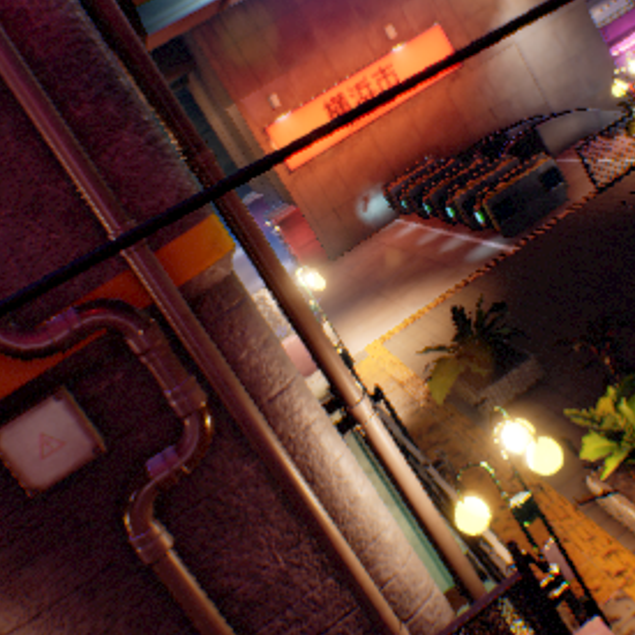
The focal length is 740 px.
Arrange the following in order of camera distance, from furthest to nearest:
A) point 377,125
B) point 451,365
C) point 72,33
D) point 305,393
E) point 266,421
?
point 377,125
point 451,365
point 305,393
point 266,421
point 72,33

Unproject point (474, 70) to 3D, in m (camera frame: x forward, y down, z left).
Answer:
(23.41, -8.32, -5.28)

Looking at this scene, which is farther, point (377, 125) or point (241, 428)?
point (377, 125)

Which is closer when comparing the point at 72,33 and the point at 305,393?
the point at 72,33

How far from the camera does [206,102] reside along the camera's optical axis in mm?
29585

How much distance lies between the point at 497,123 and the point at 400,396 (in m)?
14.3

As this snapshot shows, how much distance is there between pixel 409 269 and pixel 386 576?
12491 millimetres

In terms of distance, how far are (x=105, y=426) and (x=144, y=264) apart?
1365mm

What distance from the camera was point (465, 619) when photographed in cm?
495

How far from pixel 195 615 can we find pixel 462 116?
20584 millimetres

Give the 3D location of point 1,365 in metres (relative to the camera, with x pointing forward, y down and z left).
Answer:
(5.66, 0.30, 2.28)

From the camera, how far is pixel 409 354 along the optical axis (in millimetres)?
14222

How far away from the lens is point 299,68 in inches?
877

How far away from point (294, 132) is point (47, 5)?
1769 cm

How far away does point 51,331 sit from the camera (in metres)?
5.42

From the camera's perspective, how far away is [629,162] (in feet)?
51.0

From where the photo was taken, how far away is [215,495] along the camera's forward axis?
627 cm

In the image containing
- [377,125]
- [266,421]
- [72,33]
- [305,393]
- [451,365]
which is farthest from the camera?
[377,125]

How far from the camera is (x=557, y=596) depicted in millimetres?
6091

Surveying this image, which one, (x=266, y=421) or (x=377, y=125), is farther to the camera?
(x=377, y=125)

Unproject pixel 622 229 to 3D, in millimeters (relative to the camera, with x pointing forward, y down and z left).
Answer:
(13547, -1718, -5801)

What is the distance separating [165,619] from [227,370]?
2.15 metres

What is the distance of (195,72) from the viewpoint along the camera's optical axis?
26.9m
